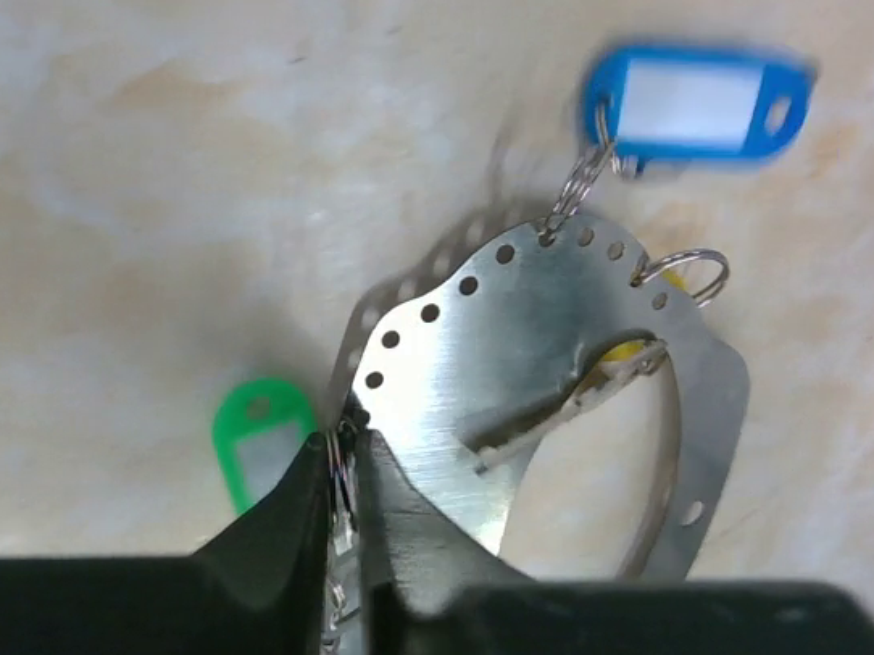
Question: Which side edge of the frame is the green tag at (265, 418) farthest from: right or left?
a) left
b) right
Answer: b) right

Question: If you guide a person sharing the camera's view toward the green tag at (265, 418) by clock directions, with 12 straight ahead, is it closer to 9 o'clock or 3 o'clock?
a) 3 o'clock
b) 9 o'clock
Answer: b) 9 o'clock

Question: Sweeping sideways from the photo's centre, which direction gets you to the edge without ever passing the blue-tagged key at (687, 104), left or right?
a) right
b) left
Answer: b) left

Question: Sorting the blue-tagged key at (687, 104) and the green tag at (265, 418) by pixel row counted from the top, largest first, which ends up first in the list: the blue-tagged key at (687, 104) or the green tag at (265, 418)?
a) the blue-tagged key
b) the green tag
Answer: b) the green tag

